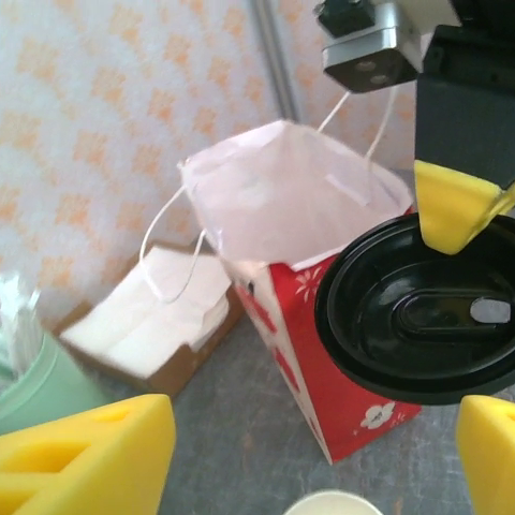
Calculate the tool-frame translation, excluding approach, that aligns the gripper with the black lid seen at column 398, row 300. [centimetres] To center the black lid seen at column 398, row 300 on the tool axis, the gripper moves 3.5 centimetres right and 2.1 centimetres down.
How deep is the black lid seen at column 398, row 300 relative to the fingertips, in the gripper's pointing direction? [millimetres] Approximately 83 millimetres.
